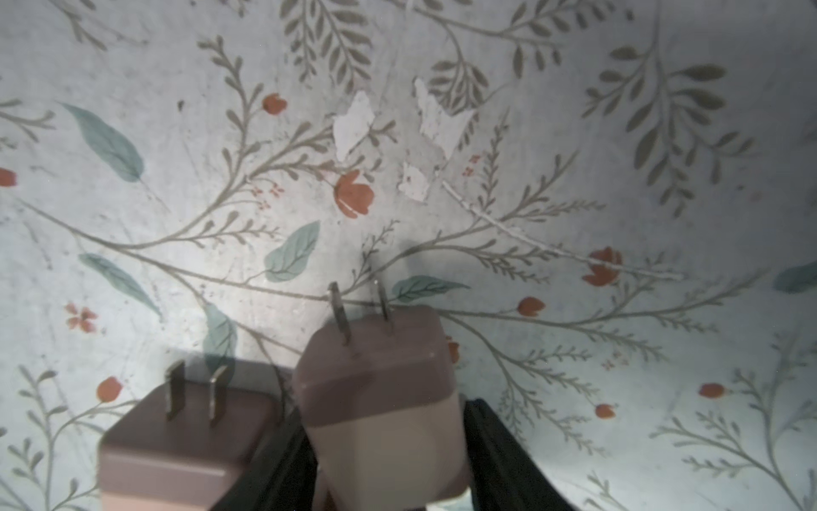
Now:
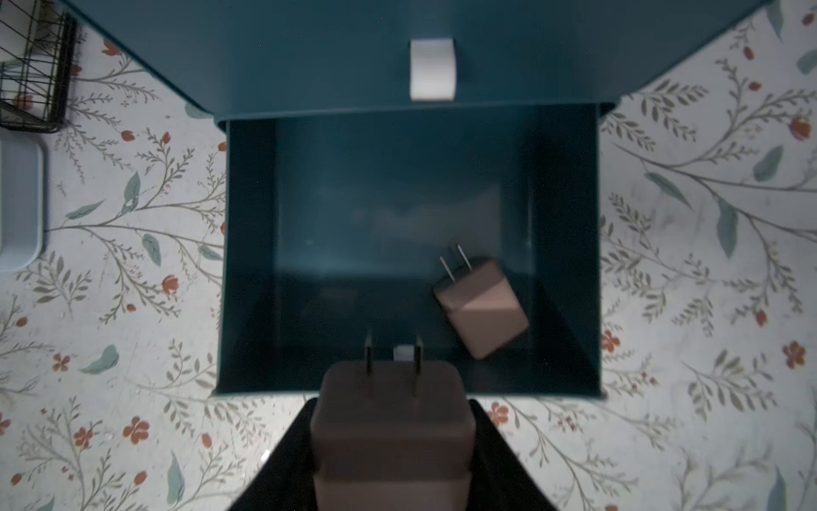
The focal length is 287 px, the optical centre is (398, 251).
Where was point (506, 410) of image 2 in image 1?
out of view
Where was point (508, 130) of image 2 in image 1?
out of view
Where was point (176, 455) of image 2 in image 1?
out of view
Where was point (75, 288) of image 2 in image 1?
out of view
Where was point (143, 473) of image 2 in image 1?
out of view
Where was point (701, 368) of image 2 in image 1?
out of view
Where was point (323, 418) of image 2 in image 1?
on the gripper
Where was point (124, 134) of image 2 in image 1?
out of view
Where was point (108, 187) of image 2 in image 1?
out of view
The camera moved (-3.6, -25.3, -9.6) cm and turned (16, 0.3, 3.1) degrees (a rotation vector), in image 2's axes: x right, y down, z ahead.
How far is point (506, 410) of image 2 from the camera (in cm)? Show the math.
Same point in image 1: out of view, so can't triangulate
Estimated depth ~ 19.5 cm
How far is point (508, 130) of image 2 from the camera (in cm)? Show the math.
Same point in image 1: out of view, so can't triangulate
Estimated depth ~ 20.1 cm
